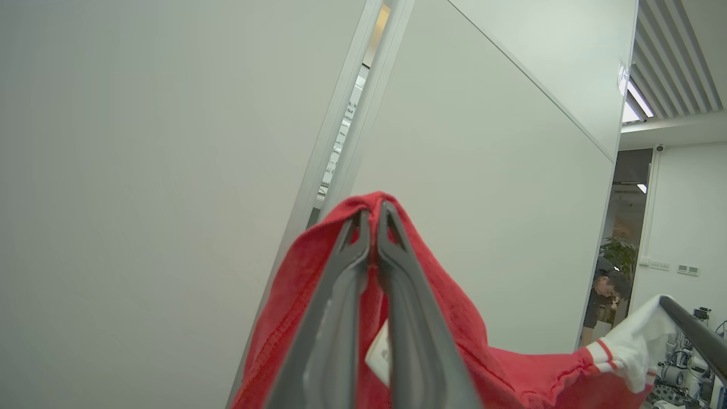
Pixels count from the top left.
Input: From this vantage point, how far off is pixel (163, 260)? Measure in cm.
Output: 35
Input: As seen in the photo, which lies farther from the camera: pixel (443, 225) or pixel (233, 89)?
Output: pixel (443, 225)
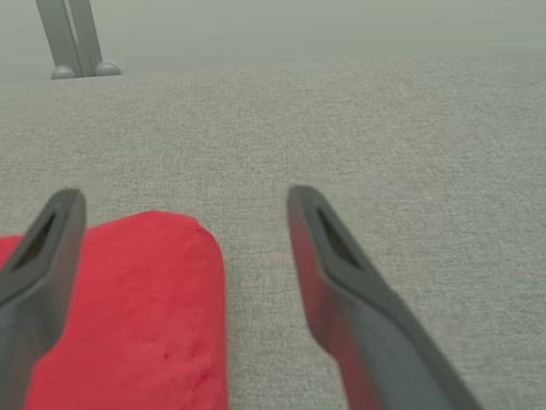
Input: From this vantage point, how far off is the folded garment at pixel (124, 369)? Measure in cm.
Output: 19
Input: As seen in the photo, which lies farther from the camera: pixel (57, 174) or pixel (502, 308)?
Output: pixel (57, 174)
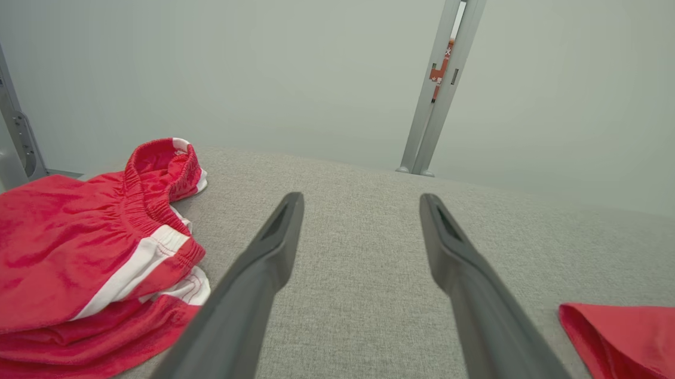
Input: From this vantage point, how far off is the metal post at pixel (442, 77)? Measure in cm.
Output: 64
Input: As seen in the photo, which lies farther from the camera: pixel (355, 38) or pixel (431, 159)?
Output: pixel (431, 159)
